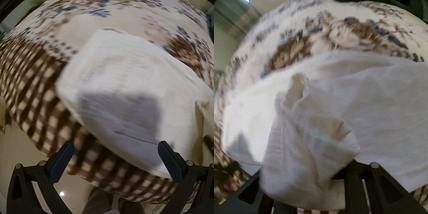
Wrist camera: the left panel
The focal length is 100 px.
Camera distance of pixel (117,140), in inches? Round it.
5 in.
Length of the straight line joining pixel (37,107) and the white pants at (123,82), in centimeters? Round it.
15 cm.
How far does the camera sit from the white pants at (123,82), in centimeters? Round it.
13 cm.
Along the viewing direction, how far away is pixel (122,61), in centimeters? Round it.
13 cm.
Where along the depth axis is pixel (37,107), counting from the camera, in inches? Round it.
6 in.
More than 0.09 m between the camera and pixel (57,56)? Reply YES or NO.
YES.
